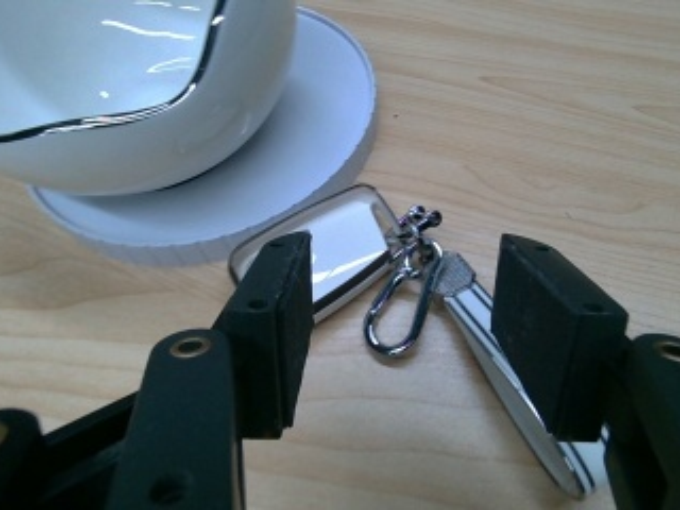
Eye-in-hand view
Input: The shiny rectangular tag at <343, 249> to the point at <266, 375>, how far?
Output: 10.3 centimeters
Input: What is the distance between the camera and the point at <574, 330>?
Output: 7.1 centimeters
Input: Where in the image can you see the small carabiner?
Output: <398, 309>
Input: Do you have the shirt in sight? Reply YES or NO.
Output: NO
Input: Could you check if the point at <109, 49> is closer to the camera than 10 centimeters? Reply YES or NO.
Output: NO
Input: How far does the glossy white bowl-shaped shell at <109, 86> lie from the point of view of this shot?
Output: 21.7 centimeters
